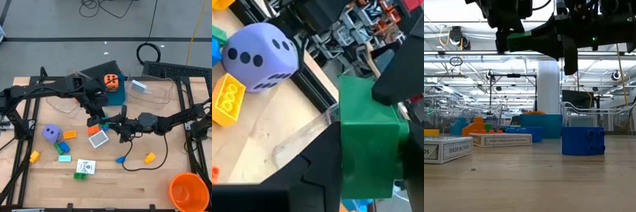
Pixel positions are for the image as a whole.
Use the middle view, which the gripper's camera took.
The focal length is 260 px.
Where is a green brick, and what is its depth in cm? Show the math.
Position in the image: (368, 150)
Endpoints: (340, 137), (409, 136)
Apparent span = sqrt((409 - 340)^2 + (137 - 136)^2) = 69 px
True span ≈ 2.4 cm
Distance from the camera = focal length * true span / apparent span = 260 * 2.4 / 69 = 9.0 cm
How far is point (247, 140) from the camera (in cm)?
34.2
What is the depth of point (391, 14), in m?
2.117
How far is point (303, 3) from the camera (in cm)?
45.7
